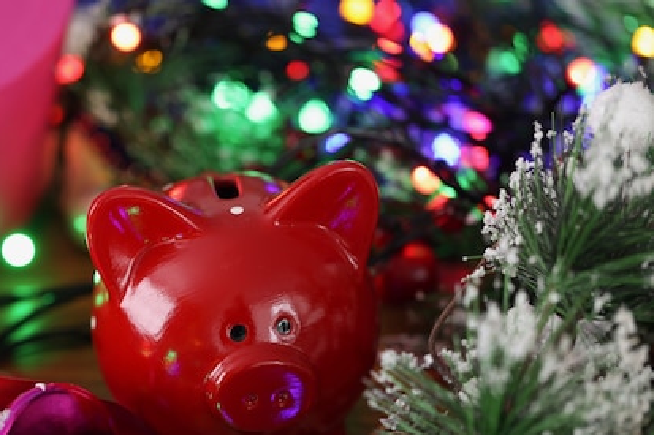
To grasp the piggy bank snout at <260, 388>, what opening width is needed? Around 3.1 cm.
dist the piggy bank snout at <260, 388> to the red piggy bank at <236, 310>? Around 2.3 cm.
